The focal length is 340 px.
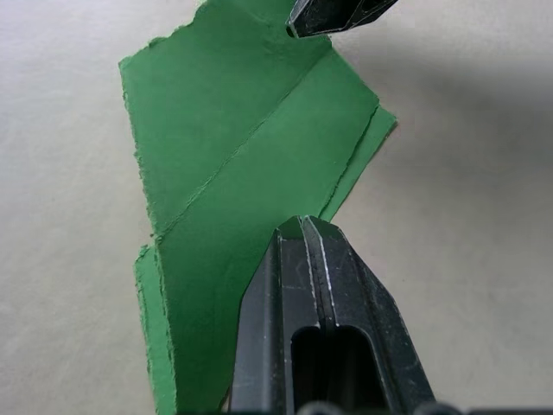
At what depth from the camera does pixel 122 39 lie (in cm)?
14.0

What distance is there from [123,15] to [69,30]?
2.4 cm

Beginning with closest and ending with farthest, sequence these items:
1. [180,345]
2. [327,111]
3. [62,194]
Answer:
1. [180,345]
2. [62,194]
3. [327,111]

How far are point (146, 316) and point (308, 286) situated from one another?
0.046 meters

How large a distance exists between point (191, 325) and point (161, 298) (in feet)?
0.035

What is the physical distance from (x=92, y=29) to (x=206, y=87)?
7.0 cm

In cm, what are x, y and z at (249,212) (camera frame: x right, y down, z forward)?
(-0.8, 0.2, 9.7)

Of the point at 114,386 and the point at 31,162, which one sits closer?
the point at 114,386

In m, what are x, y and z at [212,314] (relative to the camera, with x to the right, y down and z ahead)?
(-0.015, 0.026, 0.082)

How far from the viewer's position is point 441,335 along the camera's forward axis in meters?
0.098

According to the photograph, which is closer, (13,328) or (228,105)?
(13,328)

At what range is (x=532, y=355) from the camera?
101 mm

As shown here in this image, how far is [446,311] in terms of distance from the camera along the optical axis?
0.101 metres

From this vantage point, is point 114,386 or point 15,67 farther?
point 15,67

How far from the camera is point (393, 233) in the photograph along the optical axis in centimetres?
11.2

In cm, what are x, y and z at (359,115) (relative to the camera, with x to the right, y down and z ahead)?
(3.2, -3.5, 13.1)

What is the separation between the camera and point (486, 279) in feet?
0.358

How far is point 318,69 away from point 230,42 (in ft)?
0.118

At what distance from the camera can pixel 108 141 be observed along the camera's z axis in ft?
0.377

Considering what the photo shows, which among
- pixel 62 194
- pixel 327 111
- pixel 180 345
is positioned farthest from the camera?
pixel 327 111

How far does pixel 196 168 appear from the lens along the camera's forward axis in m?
0.100

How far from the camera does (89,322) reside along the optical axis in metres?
0.088

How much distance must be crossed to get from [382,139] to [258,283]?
0.088 meters
